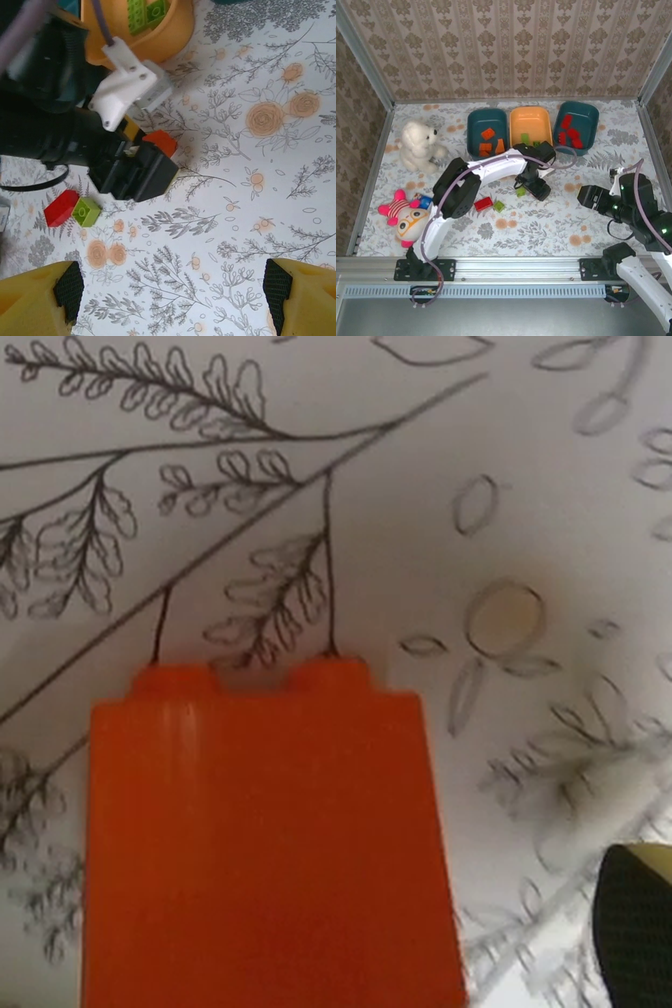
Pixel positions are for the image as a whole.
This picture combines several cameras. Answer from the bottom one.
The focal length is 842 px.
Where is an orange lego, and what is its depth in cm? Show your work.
Position in the image: (267, 858)
Edge pixels: (87, 860), (441, 829)
Apparent size = √((441 - 87)² + (860 - 829)²) = 355 px
Real size ≈ 3.1 cm
Distance from the camera = focal length · real size / apparent size = 842 · 3.1 / 355 = 7.4 cm
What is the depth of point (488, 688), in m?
0.095
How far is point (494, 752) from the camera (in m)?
0.097
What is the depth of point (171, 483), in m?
0.084
